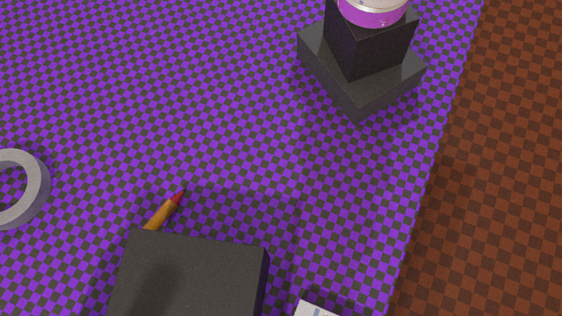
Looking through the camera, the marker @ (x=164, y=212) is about 547 millimetres away.
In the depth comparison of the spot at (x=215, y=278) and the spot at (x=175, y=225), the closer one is the spot at (x=215, y=278).
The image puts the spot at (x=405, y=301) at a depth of 1259 millimetres.
